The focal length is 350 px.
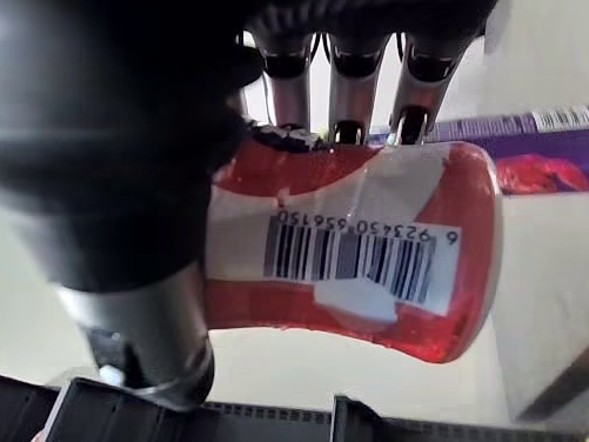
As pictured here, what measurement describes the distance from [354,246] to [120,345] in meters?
0.06

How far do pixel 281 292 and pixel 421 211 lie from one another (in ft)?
0.13

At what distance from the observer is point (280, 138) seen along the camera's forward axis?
0.317ft

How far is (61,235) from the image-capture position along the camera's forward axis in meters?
0.06

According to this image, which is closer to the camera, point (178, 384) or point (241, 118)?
point (241, 118)

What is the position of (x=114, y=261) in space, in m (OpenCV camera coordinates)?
(-0.033, 0.007, 0.066)

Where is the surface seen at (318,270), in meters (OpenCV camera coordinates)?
(0.006, 0.012, 0.089)

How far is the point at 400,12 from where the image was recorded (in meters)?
0.07

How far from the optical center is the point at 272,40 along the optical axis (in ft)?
0.34

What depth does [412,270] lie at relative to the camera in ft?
0.28

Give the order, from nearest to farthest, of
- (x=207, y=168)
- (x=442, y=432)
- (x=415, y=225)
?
(x=207, y=168)
(x=415, y=225)
(x=442, y=432)

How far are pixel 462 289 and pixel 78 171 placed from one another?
8.4 centimetres

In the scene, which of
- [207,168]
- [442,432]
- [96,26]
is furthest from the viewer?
[442,432]

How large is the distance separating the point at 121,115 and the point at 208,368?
0.07 metres

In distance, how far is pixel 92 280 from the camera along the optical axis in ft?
0.23

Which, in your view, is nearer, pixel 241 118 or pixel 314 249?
pixel 241 118

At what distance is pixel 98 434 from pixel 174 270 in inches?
25.49

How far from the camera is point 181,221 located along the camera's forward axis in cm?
6.9

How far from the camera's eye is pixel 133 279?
69 millimetres

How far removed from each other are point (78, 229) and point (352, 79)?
0.360ft

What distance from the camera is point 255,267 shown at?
0.296 feet

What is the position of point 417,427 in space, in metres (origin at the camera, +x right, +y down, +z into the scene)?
(0.189, 0.315, 0.551)

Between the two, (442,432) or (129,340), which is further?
(442,432)
